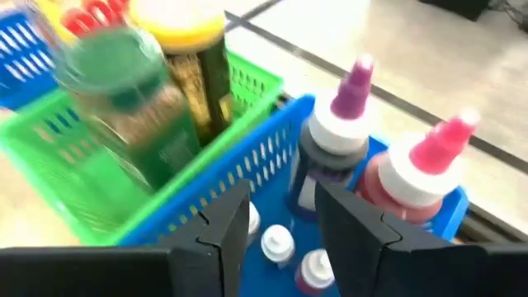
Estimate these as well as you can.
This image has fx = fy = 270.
Only counting the approach direction, the purple-capped bottle at pixel x=332, y=149 is forward of the fingertip plane by 0.02m.
The gripper's remaining advance to be level with the blue bin at pixel x=257, y=161 is 0.07m.
Measured at the fingertips, my distance to the green-lidded jar at pixel x=110, y=70 is 0.09m.
In the tool frame, the white cap at pixel x=277, y=244 is offset from the fingertips by 0.00m to the left, 0.04m down and 0.02m forward.
Getting the TCP in line with the purple-capped bottle at pixel x=332, y=149 takes 0.02m to the right and 0.01m up.
